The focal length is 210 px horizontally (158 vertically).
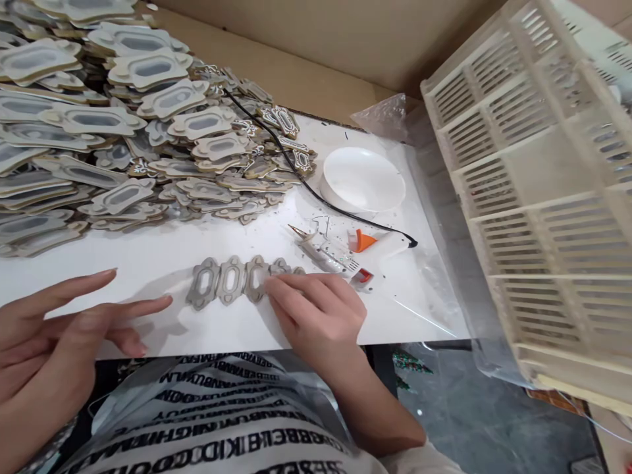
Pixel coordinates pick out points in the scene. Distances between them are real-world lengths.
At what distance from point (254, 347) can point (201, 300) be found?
0.256 ft

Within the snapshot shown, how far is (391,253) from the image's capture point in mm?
270

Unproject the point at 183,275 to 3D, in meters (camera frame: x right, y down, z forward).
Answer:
(-0.127, 0.049, 0.182)

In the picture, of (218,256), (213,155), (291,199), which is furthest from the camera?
(291,199)

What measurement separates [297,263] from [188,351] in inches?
5.72

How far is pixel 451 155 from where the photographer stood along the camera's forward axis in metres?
0.32

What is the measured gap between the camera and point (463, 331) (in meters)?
0.31

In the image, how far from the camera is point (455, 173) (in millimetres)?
315

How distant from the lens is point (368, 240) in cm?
26.8

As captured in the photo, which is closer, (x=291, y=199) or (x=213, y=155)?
(x=213, y=155)

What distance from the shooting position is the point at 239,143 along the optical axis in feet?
0.60

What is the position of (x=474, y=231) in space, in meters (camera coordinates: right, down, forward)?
(0.197, -0.010, 0.293)

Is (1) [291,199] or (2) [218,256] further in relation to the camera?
(1) [291,199]

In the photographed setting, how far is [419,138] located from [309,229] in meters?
0.32

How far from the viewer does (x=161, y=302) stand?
0.12 m

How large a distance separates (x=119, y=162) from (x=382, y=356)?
1.699ft

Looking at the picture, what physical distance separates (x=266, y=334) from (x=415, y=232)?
10.69 inches

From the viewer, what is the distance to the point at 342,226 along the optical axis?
0.925 ft

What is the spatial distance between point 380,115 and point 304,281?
1.291ft

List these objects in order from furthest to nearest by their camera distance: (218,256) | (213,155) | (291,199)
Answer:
(291,199) > (218,256) > (213,155)

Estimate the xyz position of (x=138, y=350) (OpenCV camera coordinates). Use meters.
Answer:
(-0.117, 0.099, 0.122)

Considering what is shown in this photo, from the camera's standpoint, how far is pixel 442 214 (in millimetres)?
368
